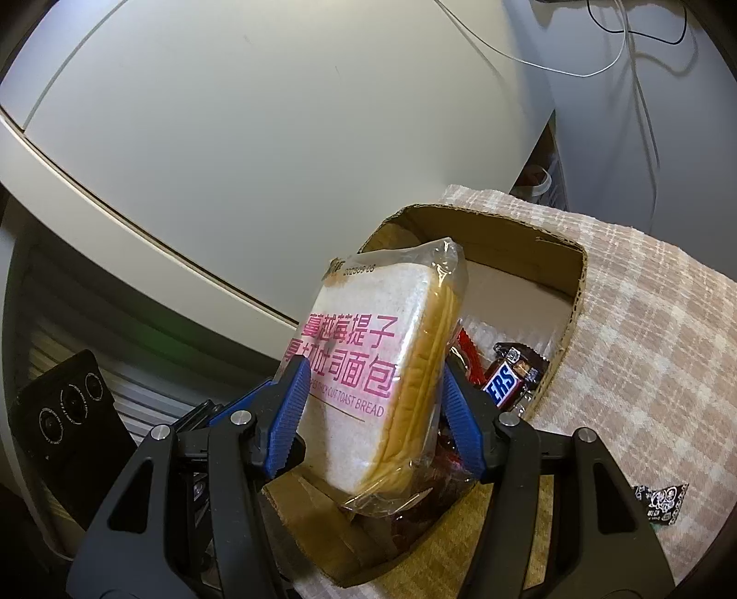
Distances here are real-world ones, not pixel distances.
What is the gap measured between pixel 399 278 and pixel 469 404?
5.2cm

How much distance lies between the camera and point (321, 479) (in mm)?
97

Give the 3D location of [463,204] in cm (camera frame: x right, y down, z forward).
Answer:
(9.6, -9.0, 27.3)

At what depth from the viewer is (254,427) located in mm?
70

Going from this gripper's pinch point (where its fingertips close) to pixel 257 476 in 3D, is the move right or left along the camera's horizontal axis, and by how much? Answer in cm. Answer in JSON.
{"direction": "left", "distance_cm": 3.1}

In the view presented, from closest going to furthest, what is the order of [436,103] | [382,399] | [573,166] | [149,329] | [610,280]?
[382,399], [610,280], [436,103], [149,329], [573,166]

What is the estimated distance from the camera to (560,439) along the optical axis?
0.063m

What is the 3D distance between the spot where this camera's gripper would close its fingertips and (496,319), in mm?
116

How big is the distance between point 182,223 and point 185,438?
0.175m

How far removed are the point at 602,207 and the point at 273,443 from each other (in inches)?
32.51

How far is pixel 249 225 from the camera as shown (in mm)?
214

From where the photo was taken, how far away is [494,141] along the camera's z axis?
345 millimetres

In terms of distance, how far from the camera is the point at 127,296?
0.257 meters

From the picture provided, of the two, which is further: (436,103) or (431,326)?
(436,103)

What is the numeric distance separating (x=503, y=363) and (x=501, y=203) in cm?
16.1

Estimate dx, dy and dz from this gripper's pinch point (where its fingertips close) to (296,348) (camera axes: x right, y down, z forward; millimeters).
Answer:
(-40, -7, 15)

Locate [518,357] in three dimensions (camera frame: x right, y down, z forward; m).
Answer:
(0.093, 0.041, 0.157)

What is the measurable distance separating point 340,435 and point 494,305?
154 mm

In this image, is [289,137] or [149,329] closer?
[289,137]

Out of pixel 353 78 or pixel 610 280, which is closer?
pixel 610 280

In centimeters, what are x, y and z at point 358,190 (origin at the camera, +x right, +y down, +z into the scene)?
(-1.2, -9.7, 26.0)

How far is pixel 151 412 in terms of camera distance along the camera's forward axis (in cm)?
32.5

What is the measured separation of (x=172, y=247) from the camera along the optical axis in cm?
18.0

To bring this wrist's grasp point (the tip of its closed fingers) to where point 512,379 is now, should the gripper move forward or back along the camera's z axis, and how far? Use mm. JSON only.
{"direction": "forward", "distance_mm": 21}

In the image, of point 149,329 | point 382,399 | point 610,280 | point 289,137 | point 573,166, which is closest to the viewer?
point 382,399

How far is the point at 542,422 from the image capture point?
145 millimetres

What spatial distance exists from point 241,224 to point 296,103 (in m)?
0.112
